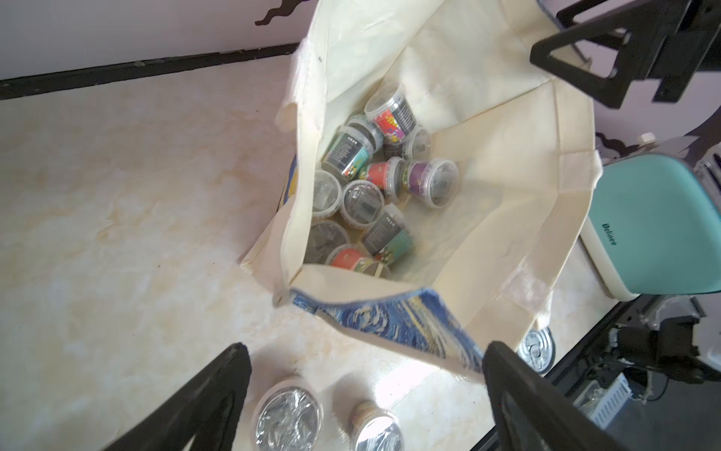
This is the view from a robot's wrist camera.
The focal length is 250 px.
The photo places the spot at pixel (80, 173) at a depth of 34 cm.
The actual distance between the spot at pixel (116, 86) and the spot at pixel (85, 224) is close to 20 cm.
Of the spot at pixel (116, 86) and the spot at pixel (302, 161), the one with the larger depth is the spot at pixel (116, 86).
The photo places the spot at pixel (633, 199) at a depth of 49 cm.
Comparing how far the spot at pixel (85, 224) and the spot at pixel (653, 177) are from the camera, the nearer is the spot at pixel (85, 224).
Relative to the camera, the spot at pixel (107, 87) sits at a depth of 37 cm.
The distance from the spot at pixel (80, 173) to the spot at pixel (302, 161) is 41 cm.
